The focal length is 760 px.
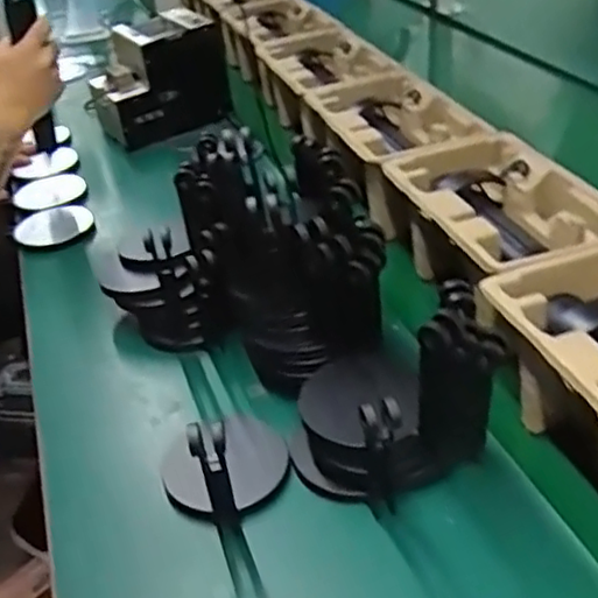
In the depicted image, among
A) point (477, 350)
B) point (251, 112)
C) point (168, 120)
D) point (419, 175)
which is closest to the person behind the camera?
point (477, 350)

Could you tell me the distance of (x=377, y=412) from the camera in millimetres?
498

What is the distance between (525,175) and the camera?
0.756 m

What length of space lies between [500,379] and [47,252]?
1.867 ft

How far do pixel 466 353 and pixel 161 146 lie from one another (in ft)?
2.448

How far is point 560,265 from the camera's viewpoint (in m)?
0.619

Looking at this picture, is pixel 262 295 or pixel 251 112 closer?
pixel 262 295

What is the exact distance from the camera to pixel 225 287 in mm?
673

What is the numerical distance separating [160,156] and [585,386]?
77.1cm

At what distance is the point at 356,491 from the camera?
0.559m

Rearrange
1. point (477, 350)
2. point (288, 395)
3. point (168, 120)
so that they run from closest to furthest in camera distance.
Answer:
1. point (477, 350)
2. point (288, 395)
3. point (168, 120)

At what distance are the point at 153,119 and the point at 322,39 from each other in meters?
0.282

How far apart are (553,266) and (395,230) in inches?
9.94

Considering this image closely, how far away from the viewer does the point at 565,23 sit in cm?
144.9

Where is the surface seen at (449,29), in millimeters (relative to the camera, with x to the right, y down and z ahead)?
(302, -542, 1559)

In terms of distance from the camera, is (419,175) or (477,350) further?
(419,175)

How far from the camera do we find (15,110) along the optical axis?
93.5 centimetres

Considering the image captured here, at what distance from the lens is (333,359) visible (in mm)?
632

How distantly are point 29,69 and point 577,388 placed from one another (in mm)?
748

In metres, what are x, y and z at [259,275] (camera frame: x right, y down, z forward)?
(-0.034, -0.020, 0.643)

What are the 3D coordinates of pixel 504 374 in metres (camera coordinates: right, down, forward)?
(0.167, 0.062, 0.630)

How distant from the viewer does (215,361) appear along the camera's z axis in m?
0.720
